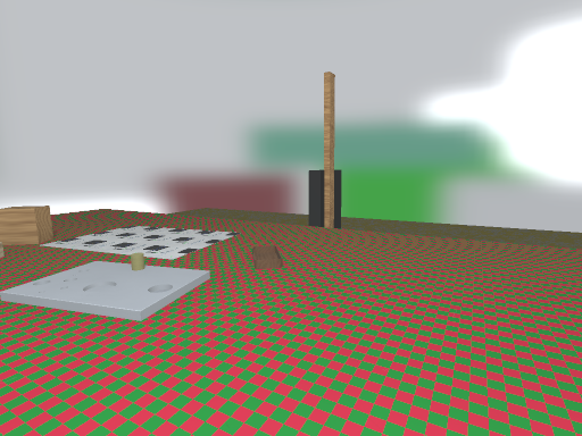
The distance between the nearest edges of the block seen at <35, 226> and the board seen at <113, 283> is 0.247 m.
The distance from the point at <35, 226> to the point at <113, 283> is 0.358 m.
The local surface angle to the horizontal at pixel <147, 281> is 1 degree.
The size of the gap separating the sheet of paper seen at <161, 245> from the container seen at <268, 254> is 0.101 m.
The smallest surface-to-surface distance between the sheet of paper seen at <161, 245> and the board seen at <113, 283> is 0.060 m.
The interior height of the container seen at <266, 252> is 0.011 m.
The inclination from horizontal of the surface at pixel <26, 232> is 90 degrees.
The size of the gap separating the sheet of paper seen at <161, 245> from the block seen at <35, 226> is 0.013 m.
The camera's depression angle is 9 degrees.
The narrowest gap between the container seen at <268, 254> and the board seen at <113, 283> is 0.063 m.
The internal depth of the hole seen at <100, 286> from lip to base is 0.004 m.
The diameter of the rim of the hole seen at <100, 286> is 0.031 m.
